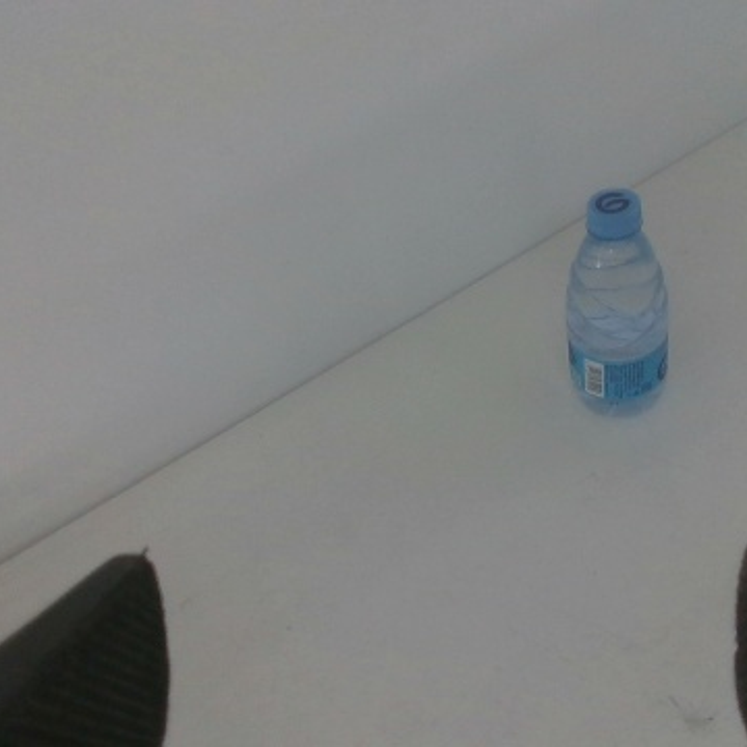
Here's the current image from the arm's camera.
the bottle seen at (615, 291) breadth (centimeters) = 6
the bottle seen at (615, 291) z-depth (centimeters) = 57
